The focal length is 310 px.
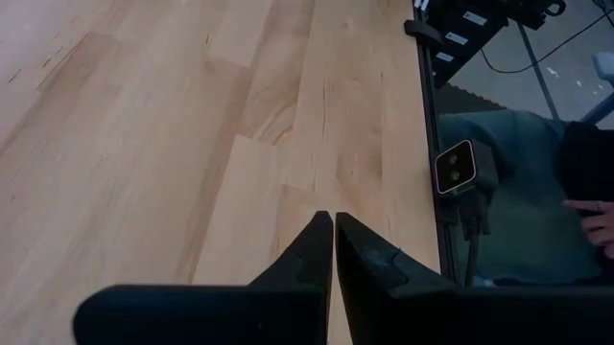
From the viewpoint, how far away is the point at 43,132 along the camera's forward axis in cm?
21.4

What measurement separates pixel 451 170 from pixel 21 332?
1.075 feet

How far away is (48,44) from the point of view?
244 millimetres

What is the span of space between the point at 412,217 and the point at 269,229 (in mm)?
137

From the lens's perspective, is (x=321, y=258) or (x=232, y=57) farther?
(x=232, y=57)

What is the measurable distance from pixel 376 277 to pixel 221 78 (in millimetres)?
267

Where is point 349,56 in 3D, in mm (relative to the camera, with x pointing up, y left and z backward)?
(143, -48, -368)

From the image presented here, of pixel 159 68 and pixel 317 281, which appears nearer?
pixel 317 281

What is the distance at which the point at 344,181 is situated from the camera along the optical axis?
282 mm

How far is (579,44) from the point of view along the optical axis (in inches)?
126.76

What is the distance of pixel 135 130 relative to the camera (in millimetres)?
237

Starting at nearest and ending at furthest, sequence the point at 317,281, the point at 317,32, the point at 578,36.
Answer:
the point at 317,281
the point at 317,32
the point at 578,36

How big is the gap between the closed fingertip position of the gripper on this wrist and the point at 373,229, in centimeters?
16.9

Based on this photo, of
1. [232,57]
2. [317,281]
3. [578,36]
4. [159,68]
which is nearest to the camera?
[317,281]

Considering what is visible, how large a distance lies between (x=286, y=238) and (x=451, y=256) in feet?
0.51

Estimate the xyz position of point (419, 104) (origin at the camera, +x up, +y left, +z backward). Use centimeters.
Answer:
(8.5, -13.2, -37.0)

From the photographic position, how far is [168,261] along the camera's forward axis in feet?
0.67

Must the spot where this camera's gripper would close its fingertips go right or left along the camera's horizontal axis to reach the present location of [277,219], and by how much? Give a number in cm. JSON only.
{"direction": "left", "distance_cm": 3.5}

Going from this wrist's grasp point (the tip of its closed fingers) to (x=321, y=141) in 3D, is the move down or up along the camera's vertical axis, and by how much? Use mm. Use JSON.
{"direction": "up", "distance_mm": 52}

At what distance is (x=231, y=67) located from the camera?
0.974 feet

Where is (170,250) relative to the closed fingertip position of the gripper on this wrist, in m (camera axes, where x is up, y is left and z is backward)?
(-0.031, 0.103, -0.098)

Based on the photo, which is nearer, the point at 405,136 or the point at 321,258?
the point at 321,258

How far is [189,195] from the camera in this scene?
22.9 cm

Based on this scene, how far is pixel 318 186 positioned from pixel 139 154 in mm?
143

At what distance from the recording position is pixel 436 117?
1.208ft

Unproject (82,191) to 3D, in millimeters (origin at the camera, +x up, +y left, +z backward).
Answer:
(-10, 152, -206)

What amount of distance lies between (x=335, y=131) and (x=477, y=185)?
13.6cm
